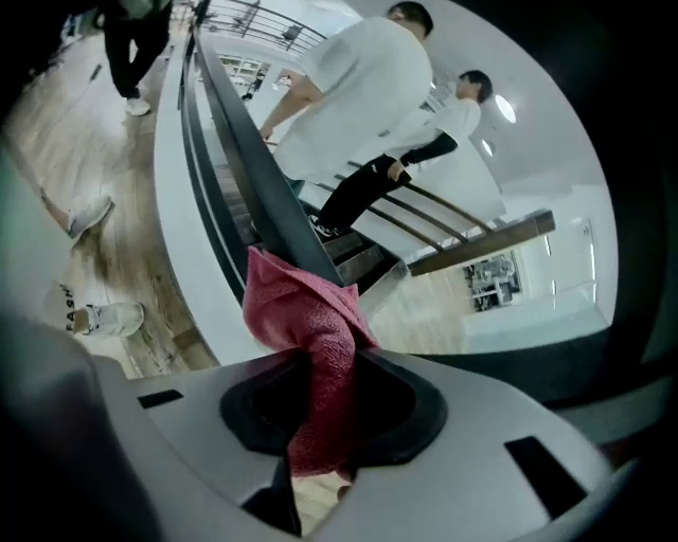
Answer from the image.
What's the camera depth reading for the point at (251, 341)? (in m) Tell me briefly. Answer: Approximately 0.52 m.
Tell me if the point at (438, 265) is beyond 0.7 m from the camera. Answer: yep
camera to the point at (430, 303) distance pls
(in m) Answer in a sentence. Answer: It's 1.70 m away.
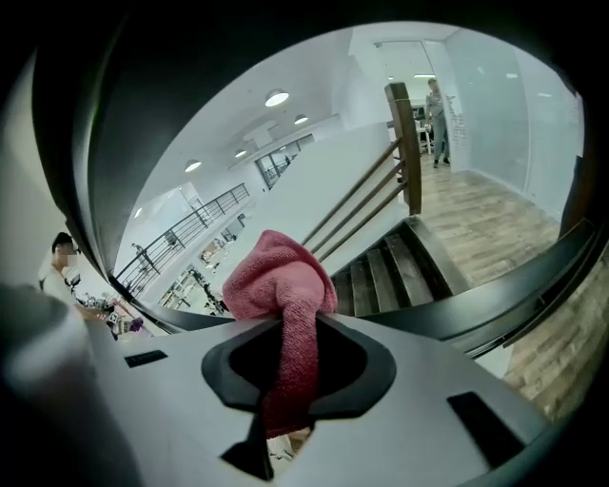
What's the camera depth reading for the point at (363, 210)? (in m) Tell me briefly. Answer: Approximately 1.53 m.
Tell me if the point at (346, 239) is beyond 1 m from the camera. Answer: yep
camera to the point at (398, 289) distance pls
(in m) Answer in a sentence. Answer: It's 1.14 m away.
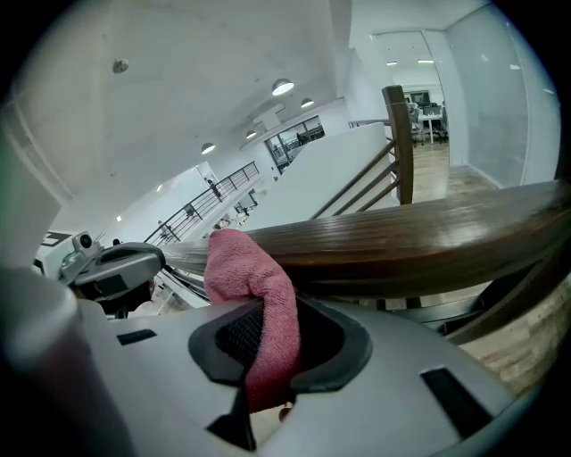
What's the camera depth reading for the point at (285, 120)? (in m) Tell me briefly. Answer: Approximately 5.85 m.
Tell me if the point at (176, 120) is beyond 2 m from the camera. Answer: yep
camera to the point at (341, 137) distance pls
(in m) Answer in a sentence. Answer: It's 1.21 m away.
